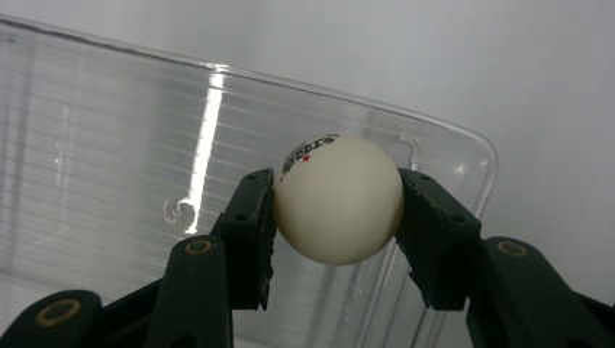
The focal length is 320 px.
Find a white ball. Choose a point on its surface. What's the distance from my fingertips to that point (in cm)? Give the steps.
Where the fingertips would meet: at (336, 192), depth ≈ 11.2 cm
White ball: at (338, 190), depth ≈ 8.1 cm
Ahead = object depth - fingertip depth = 8.1 - 11.2 = -3.1 cm
Right of the fingertips ≈ -0.2 cm
Down from the fingertips ≈ -0.2 cm
Total distance = sqrt(ahead^2 + right^2 + down^2) = sqrt((-3.1)^2 + (-0.2)^2 + (-0.2)^2) = 3.1 cm
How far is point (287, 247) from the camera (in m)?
0.187
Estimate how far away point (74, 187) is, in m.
0.192
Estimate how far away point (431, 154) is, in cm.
17.2
